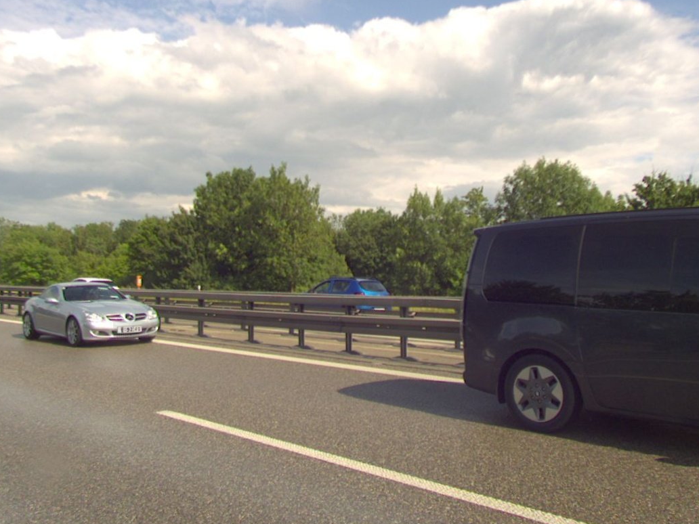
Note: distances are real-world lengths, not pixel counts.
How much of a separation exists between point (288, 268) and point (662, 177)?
29.7 metres

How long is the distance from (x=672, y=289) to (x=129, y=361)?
29.3 feet

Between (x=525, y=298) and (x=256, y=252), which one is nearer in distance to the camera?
(x=525, y=298)

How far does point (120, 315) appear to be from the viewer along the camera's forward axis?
1412 cm

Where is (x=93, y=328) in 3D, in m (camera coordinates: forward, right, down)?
(13.64, -5.20, 1.32)

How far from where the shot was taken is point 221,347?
13.5m

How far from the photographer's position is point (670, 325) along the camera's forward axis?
5.35m

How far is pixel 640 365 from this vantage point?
5505 millimetres

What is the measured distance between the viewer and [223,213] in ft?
205

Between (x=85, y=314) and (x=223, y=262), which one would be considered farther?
(x=223, y=262)

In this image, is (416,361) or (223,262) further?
(223,262)

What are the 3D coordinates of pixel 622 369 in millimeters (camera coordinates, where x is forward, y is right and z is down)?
(5603, 2243, 860)

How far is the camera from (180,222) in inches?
2437

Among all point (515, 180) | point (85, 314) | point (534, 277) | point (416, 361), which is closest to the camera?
point (534, 277)

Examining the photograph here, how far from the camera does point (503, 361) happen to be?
21.0 feet

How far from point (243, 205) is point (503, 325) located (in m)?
52.7

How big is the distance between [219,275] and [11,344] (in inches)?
1923

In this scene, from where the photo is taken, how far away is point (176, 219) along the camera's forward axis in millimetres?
63674

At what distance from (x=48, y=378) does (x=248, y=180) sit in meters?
54.2

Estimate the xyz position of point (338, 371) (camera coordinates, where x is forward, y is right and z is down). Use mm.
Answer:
(10128, -178, 1587)

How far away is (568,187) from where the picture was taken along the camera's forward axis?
4184cm

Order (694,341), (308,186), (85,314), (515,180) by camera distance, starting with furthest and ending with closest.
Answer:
(308,186)
(515,180)
(85,314)
(694,341)

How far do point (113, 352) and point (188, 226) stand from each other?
1994 inches
